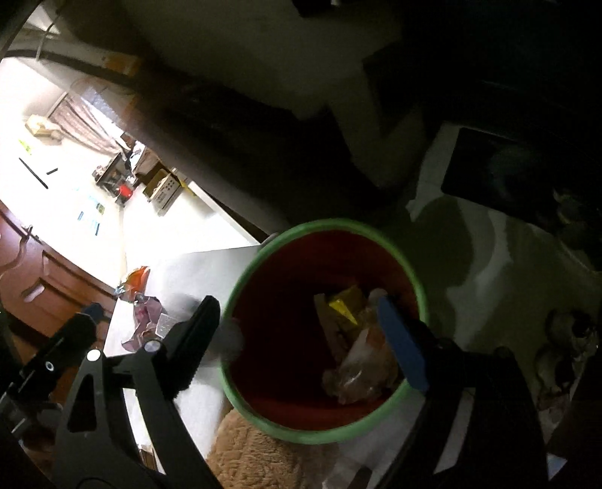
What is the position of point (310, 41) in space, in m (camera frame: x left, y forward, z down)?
(-0.025, 0.339, -0.388)

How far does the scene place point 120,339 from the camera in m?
0.421

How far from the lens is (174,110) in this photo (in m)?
0.218

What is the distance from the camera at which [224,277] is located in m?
0.353

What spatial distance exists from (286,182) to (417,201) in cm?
59.4

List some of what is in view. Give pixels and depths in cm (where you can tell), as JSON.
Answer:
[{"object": "wooden cabinet", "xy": [45, 278]}, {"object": "yellow wrapper", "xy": [342, 305], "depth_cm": 34.3}]

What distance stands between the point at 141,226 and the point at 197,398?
8.060 ft

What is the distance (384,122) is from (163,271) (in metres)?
0.714

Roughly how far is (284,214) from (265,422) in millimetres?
304

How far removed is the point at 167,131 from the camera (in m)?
0.221

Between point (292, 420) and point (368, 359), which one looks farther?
point (368, 359)

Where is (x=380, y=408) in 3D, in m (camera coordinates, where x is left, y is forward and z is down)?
(-0.065, 0.138, 0.137)

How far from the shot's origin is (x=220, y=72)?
24.5 centimetres

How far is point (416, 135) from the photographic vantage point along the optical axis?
0.781 meters

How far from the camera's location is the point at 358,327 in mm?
331

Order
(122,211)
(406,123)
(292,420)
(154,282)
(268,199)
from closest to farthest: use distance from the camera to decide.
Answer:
(292,420) < (268,199) < (154,282) < (406,123) < (122,211)

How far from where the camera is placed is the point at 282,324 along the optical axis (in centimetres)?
33.1

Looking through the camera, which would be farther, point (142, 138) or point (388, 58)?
point (388, 58)
